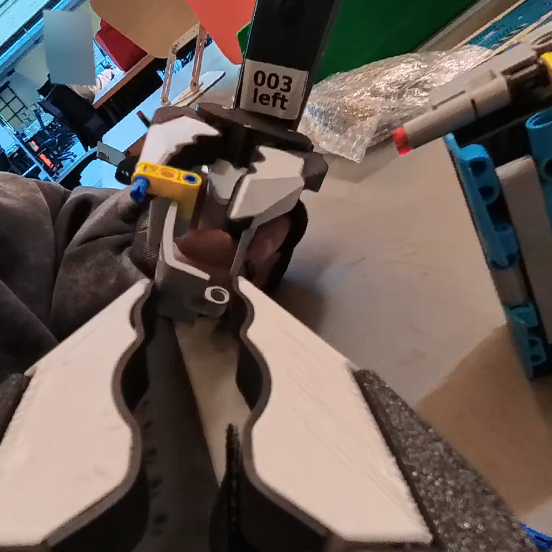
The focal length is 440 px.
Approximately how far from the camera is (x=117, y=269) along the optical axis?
34.6 cm

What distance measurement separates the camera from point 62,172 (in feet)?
14.256

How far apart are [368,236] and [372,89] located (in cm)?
13.6

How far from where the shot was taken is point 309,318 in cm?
28.0

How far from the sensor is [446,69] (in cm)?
38.1

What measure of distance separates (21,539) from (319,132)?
1.319 feet

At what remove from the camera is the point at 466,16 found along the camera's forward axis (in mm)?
518

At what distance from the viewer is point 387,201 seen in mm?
336

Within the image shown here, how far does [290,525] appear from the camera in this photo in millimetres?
65

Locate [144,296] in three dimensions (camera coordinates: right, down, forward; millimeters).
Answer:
(-37, 6, 117)

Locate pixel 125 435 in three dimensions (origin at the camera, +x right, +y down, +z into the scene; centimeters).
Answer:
(-2.7, 2.8, 7.3)

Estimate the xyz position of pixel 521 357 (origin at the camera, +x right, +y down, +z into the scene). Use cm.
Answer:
(8.6, 3.1, 17.7)

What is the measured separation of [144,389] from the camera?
0.333 feet

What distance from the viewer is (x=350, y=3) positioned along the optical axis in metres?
0.474
